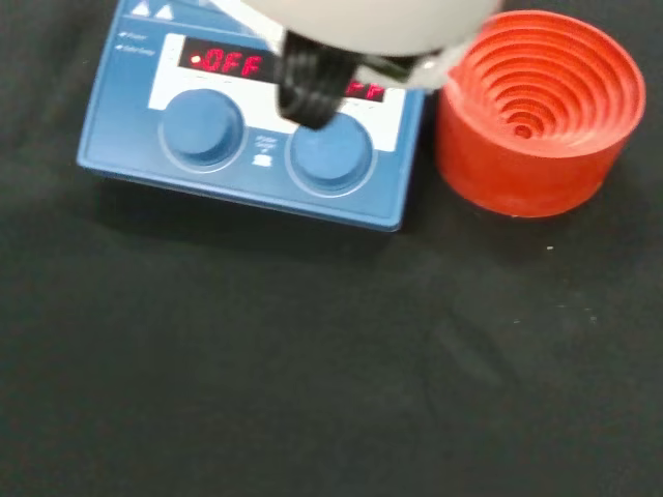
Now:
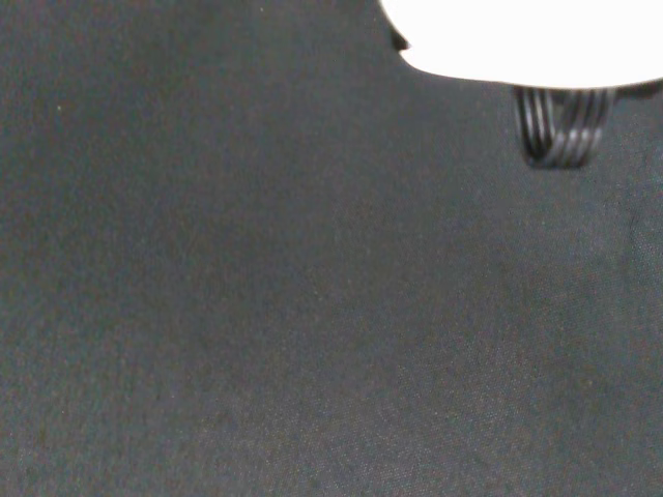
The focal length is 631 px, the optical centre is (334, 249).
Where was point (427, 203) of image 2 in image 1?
[274, 386]
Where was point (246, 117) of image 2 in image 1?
[135, 338]
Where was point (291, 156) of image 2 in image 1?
[170, 363]
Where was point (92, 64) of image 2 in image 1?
[19, 313]
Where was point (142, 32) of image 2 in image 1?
[59, 287]
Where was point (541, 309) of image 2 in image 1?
[366, 457]
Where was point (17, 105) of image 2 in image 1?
out of view
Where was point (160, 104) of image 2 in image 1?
[70, 336]
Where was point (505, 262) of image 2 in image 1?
[335, 424]
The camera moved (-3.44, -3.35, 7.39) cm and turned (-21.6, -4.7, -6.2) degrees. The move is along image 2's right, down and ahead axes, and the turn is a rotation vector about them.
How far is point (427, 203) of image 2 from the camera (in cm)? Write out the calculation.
In image 1: (274, 386)
Lens distortion: small
Without the rotation = (274, 386) rotated by (21.6, 4.7, 6.2) degrees = (325, 141)
Parallax in x = 325 − 427 = -102 px
Pixels from centre = 325 − 334 = -9 px
Depth = (focal length × move right − pixels from centre × move ahead) / parallax = (631 × (-3.44) − (-9) × 7.39) / (-102) = (-2170.64 − (-66.51)) / (-102) = -2104.13 / (-102) = 20.6 cm
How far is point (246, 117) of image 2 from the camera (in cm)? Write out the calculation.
In image 1: (135, 338)
Lens distortion: small
Without the rotation = (135, 338) rotated by (21.6, 4.7, 6.2) degrees = (192, 78)
Parallax in x = 192 − 246 = -54 px
Pixels from centre = 192 − 334 = -142 px
Depth = (focal length × move right − pixels from centre × move ahead) / parallax = (631 × (-3.44) − (-142) × 7.39) / (-54) = (-2170.64 − (-1049.38)) / (-54) = -1121.26 / (-54) = 20.8 cm
